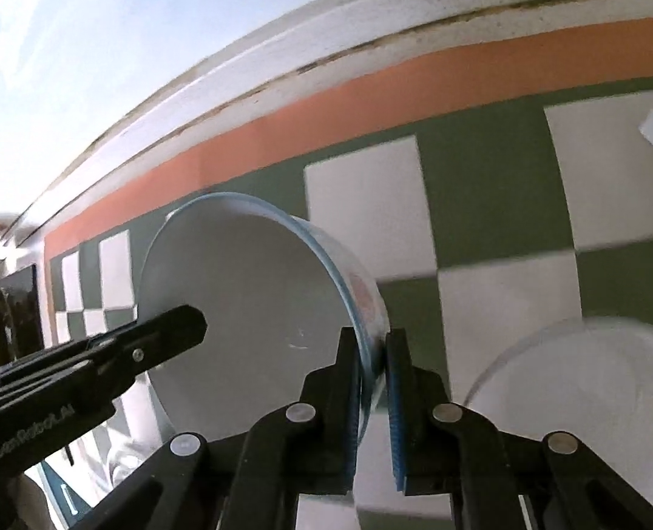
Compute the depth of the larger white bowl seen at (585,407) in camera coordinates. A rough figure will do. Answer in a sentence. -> In camera coordinates, the larger white bowl seen at (585,407) has a depth of 114 millimeters.
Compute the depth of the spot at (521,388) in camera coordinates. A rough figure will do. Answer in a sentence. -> In camera coordinates, the spot at (521,388) has a depth of 121 millimeters.
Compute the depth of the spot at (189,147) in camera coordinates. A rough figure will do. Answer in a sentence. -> In camera coordinates, the spot at (189,147) has a depth of 291 millimeters.
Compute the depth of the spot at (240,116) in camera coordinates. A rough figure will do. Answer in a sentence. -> In camera coordinates, the spot at (240,116) has a depth of 262 millimeters.
